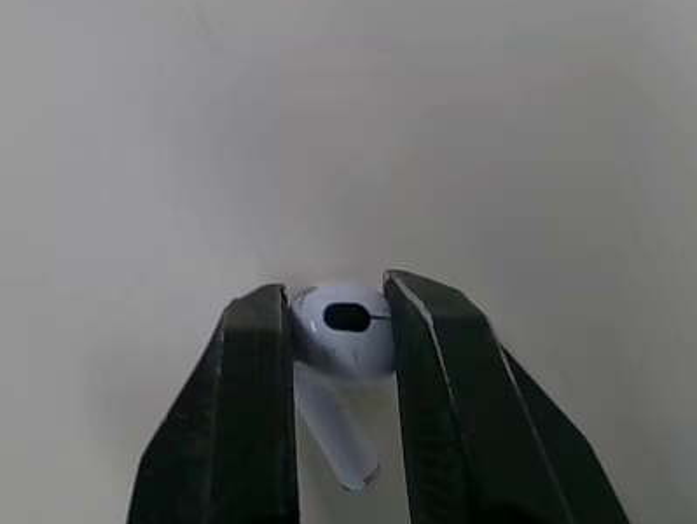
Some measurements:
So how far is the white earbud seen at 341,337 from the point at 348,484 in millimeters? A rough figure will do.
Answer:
26 millimeters or so.
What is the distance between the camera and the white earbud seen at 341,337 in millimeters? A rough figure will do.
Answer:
I'd say 90 millimeters.
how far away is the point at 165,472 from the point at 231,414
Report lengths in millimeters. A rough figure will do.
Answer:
Around 8 millimeters, point to point.
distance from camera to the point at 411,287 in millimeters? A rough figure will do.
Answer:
It's about 91 millimeters away.
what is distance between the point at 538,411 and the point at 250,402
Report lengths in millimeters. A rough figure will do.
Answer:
Approximately 29 millimeters.
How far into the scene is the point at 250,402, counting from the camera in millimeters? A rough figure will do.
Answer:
Its depth is about 69 millimeters.
